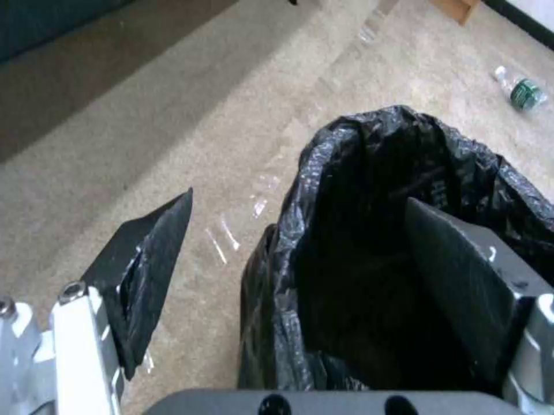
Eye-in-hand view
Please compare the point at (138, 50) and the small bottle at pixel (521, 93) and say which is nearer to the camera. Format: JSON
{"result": "point at (138, 50)"}
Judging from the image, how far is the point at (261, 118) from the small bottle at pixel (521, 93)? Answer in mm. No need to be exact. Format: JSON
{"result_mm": 943}
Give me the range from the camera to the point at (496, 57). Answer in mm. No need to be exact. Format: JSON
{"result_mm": 1026}
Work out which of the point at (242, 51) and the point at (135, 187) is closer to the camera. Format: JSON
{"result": "point at (135, 187)"}
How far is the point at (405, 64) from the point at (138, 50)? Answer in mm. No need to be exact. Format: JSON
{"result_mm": 693}
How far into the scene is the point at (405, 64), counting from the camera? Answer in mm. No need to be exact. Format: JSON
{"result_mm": 803}
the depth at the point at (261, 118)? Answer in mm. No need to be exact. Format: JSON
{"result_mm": 552}
